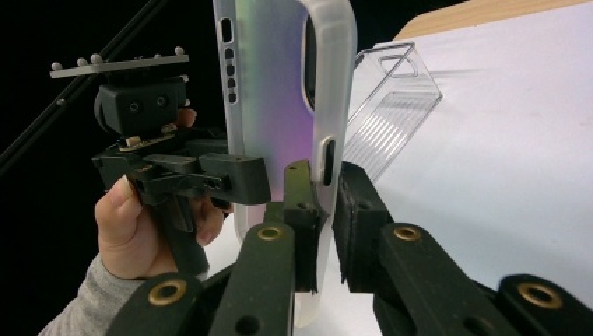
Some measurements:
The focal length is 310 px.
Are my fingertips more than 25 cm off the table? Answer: no
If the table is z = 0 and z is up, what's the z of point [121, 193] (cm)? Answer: Its height is 19.4 cm.
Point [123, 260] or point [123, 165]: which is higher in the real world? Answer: Point [123, 165] is higher.
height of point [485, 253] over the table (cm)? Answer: It's 0.0 cm up.
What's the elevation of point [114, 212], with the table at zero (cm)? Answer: It's 19.0 cm up.
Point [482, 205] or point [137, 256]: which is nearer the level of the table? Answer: Point [482, 205] is lower.
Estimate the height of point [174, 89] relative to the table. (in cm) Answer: It's 20.8 cm up.
